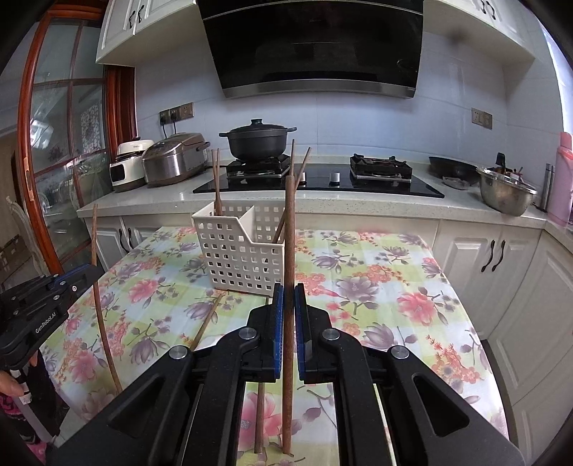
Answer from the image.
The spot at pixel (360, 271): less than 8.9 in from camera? No.
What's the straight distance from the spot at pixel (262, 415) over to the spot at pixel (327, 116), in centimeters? The estimated distance from the spot at pixel (327, 116) to the spot at pixel (262, 415) is 112.8 cm.
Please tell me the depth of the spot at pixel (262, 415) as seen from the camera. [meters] The estimated depth of the spot at pixel (262, 415) from the camera is 0.188 m.
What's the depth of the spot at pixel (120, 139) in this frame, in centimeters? The spot at pixel (120, 139) sits 107.0 cm from the camera.
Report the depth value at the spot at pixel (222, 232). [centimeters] The spot at pixel (222, 232) appears at a camera distance of 32.7 cm.
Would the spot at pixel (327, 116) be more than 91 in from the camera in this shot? No.
